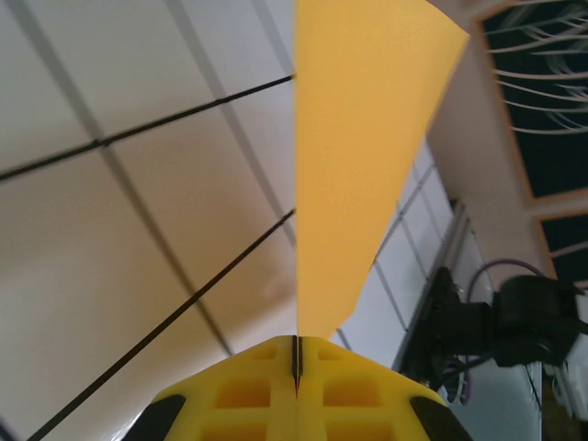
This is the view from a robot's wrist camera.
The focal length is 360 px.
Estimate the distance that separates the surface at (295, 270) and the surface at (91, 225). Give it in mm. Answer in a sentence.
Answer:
Measured point to point, the surface at (295, 270) and the surface at (91, 225) are 154 millimetres apart.
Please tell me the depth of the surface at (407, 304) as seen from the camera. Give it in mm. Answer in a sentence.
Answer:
The scene depth at the surface at (407, 304) is 427 millimetres.
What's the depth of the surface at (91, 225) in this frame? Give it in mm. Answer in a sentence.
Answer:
The depth of the surface at (91, 225) is 179 millimetres.
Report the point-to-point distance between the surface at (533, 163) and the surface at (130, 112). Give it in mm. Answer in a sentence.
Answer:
Measured in 3D, the distance from the surface at (533, 163) to the surface at (130, 112) is 640 millimetres.
